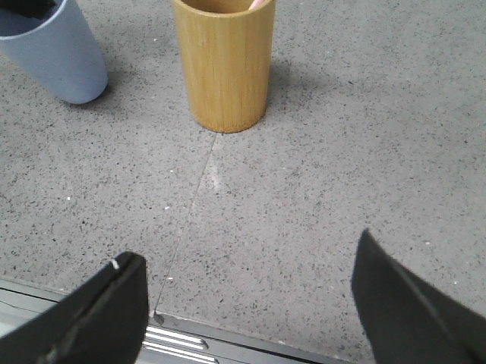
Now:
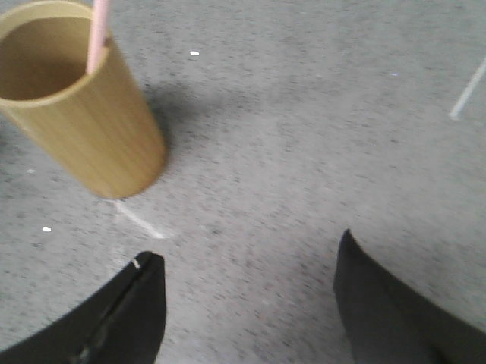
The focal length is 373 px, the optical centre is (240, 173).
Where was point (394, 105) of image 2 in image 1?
[471, 116]
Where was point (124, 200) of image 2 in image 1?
[223, 134]
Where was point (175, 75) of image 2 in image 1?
[283, 54]
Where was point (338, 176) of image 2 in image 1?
[411, 158]
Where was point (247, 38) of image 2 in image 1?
[350, 39]
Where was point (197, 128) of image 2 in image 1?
[294, 96]
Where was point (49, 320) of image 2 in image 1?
[148, 205]
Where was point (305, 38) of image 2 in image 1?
[401, 49]
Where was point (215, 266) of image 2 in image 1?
[290, 200]
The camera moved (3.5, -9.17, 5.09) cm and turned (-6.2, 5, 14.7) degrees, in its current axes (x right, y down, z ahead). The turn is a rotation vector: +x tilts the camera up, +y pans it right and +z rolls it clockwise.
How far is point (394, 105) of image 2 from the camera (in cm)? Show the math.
Same point in image 1: (471, 116)
Lens distortion: small
With the camera's turn undone = (471, 116) rotated by (6.2, -5, -14.7) degrees = (408, 26)
Shift in y = 26 - 105 = -79 px
Pixels from centre = 26 - 173 = -147 px
Depth = (focal length * move down - pixels from centre * move ahead) / shift = (373 * (-9.17) - (-147) * 5.09) / (-79) = (-3420.41 - (-748.23)) / (-79) = -2672.18 / (-79) = 33.8 cm
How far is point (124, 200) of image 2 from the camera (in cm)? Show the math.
Same point in image 1: (223, 134)
Lens distortion: small
With the camera's turn undone = (223, 134) rotated by (6.2, -5, -14.7) degrees = (175, 102)
Shift in y = 102 - 200 = -98 px
Pixels from centre = 102 - 173 = -71 px
Depth = (focal length * move down - pixels from centre * move ahead) / shift = (373 * (-9.17) - (-71) * 5.09) / (-98) = (-3420.41 - (-361.39)) / (-98) = -3059.02 / (-98) = 31.2 cm
